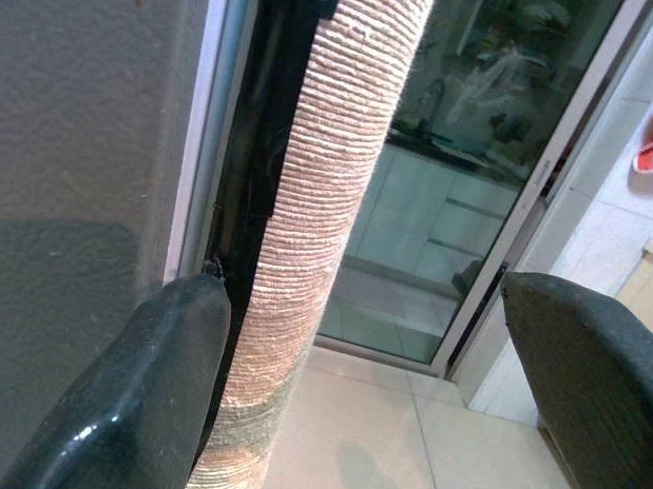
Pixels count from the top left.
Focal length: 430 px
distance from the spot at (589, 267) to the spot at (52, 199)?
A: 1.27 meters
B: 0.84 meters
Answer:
A
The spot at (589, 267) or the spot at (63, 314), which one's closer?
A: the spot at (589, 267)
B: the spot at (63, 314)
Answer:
B
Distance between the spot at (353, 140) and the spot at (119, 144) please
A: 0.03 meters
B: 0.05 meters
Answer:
B
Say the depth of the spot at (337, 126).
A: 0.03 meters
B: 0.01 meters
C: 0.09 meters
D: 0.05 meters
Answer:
C
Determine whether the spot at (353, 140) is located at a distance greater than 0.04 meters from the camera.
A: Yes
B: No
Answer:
A
